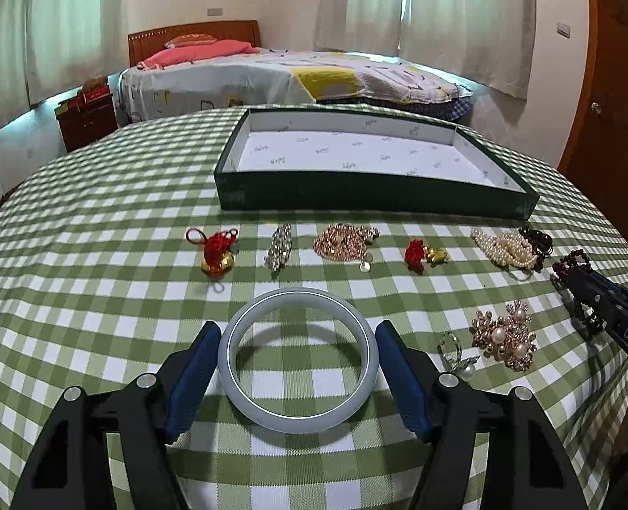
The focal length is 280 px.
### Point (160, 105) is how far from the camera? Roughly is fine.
106 cm

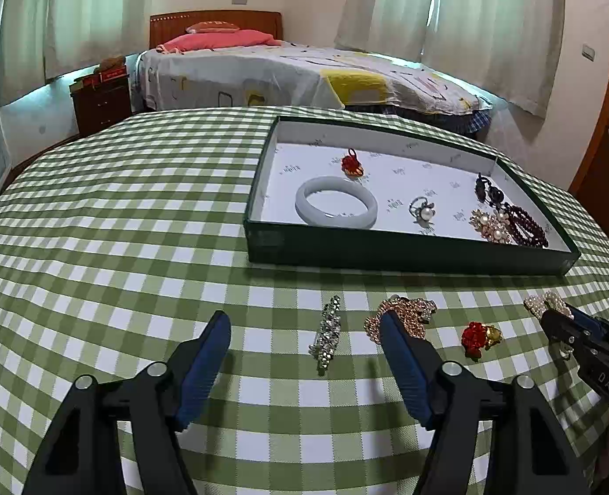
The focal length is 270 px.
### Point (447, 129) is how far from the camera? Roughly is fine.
101 cm

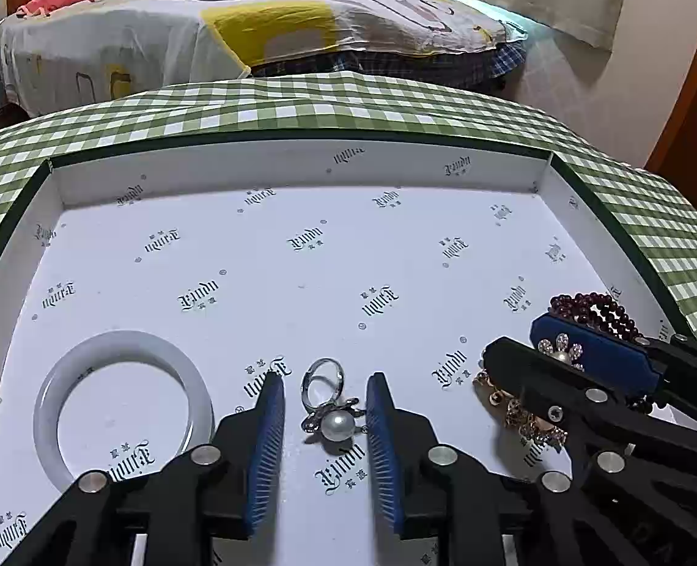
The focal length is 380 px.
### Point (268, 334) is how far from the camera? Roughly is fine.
15 cm

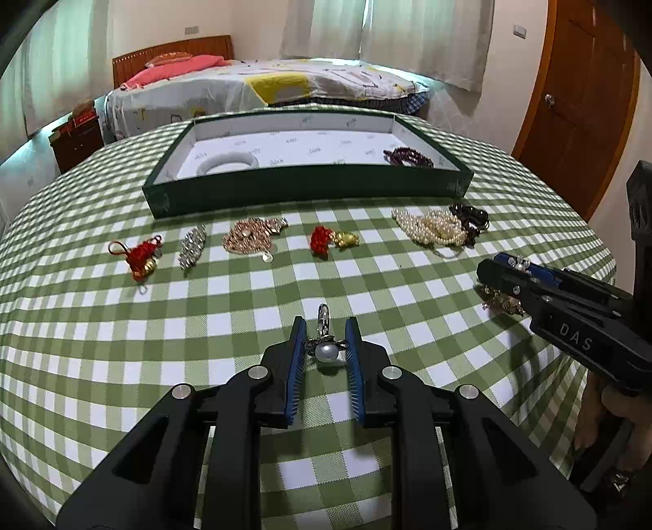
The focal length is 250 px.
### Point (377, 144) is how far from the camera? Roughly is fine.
34 cm

